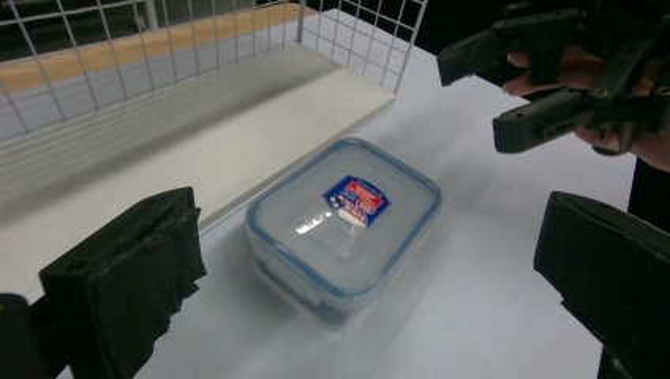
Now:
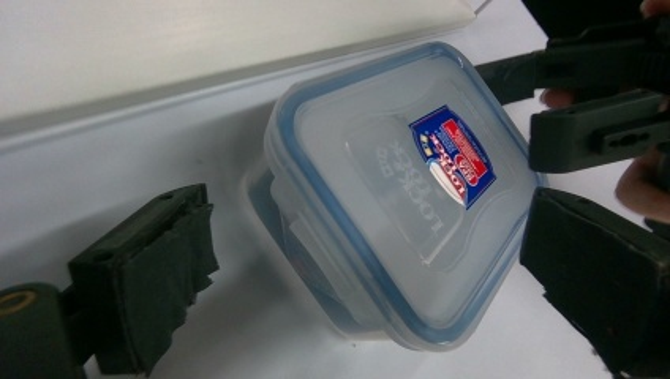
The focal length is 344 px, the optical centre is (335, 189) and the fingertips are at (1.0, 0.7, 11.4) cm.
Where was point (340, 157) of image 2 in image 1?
[283, 226]
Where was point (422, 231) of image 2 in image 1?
[338, 248]
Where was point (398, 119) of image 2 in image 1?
[315, 194]
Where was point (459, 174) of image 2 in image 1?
[360, 210]
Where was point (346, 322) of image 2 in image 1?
[335, 318]
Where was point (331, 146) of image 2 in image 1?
[277, 223]
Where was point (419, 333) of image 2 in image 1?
[342, 299]
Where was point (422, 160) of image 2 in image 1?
[332, 211]
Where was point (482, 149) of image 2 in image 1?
[378, 189]
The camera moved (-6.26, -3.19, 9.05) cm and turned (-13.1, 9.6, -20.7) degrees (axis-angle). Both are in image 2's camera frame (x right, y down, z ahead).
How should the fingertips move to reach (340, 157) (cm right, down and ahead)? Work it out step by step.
Same point in image 1: (283, 226)
Lens distortion: small
Without the rotation = (283, 226) rotated by (13.1, -9.6, 20.7) degrees = (226, 116)
Parallax in x = 226 - 340 = -114 px
Pixels from centre = 226 - 335 = -109 px
Depth = (focal length * move right - pixels from centre * move ahead) / parallax = (344 * (-6.26) - (-109) * 9.05) / (-114) = (-2153.44 - (-986.45)) / (-114) = -1166.99 / (-114) = 10.2 cm
Right of the camera = (x - centre x) * depth / focal length = (340 - 335) * 10.2 / 344 = 0.1 cm
Down from the camera = (y - centre y) * depth / focal length = (157 - 189) * 10.2 / 344 = -0.9 cm
From the fingertips = (right, down, depth) - fingertips = (0.1, -0.9, 10.2) - (1.0, 0.7, 11.4) = (-0.9, -1.6, -1.2) cm
If I closed now, would that point be between the fingertips? no
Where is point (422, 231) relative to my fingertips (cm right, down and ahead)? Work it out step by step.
Same point in image 1: (338, 248)
Lens distortion: small
Without the rotation = (338, 248) rotated by (13.1, -9.6, 20.7) degrees = (274, 157)
Parallax in x = 274 - 422 = -148 px
Pixels from centre = 274 - 335 = -61 px
Depth = (focal length * move right - pixels from centre * move ahead) / parallax = (344 * (-6.26) - (-61) * 9.05) / (-148) = (-2153.44 - (-552.05)) / (-148) = -1601.39 / (-148) = 10.8 cm
Right of the camera = (x - centre x) * depth / focal length = (422 - 335) * 10.8 / 344 = 2.7 cm
Down from the camera = (y - centre y) * depth / focal length = (231 - 189) * 10.8 / 344 = 1.3 cm
From the fingertips = (right, down, depth) - fingertips = (2.7, 1.3, 10.8) - (1.0, 0.7, 11.4) = (1.7, 0.6, -0.6) cm
If I closed now, would that point be between the fingertips? yes
